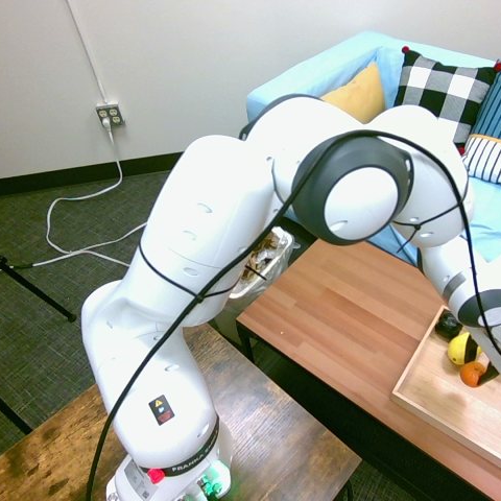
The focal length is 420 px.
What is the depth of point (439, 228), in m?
0.487
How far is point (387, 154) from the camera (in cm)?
37.0
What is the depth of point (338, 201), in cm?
35.5
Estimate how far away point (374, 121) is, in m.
0.452
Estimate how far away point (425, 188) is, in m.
0.450
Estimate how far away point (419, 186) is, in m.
0.448
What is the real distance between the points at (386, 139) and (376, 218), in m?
0.096
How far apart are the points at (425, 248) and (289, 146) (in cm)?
39.1
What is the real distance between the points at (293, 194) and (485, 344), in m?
0.598
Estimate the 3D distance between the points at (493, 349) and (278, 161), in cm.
59.4
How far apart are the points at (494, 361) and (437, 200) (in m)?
0.457
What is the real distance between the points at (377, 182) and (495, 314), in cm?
39.8
